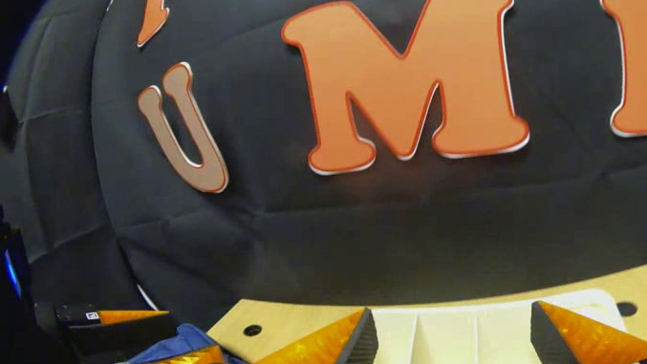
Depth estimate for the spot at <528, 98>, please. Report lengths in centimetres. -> roughly 34.6 cm
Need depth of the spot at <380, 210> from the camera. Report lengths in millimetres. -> roughly 517 mm
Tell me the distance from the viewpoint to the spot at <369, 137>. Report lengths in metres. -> roughly 0.462 m
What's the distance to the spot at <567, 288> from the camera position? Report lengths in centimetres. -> roughly 45.4 cm
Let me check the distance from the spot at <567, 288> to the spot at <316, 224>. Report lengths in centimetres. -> roughly 54.3 cm
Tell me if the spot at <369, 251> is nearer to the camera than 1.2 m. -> yes
